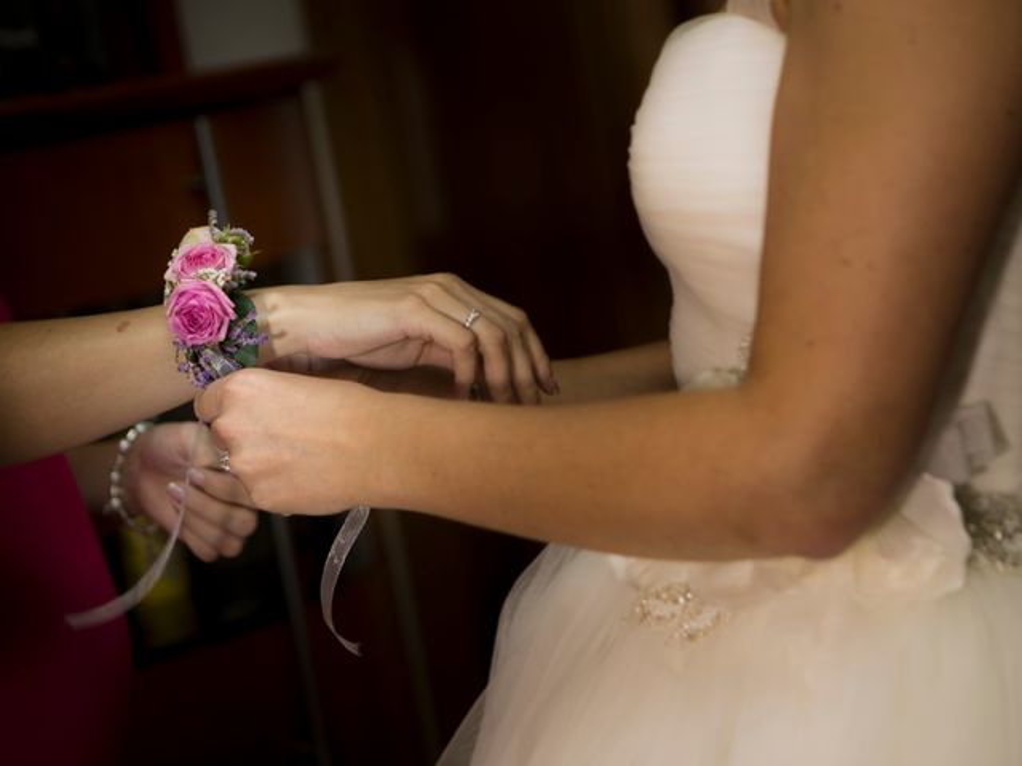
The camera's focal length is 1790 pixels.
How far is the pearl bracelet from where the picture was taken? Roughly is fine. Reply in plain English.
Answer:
Looks like 115 centimeters.
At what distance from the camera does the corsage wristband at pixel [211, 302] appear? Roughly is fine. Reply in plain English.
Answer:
I'd estimate 88 centimeters.
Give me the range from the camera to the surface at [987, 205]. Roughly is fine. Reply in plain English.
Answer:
I'd estimate 75 centimeters.
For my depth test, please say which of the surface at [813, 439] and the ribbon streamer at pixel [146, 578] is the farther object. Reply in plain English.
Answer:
That would be the ribbon streamer at pixel [146, 578].
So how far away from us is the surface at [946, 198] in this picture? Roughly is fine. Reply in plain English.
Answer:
Close to 74 centimeters.
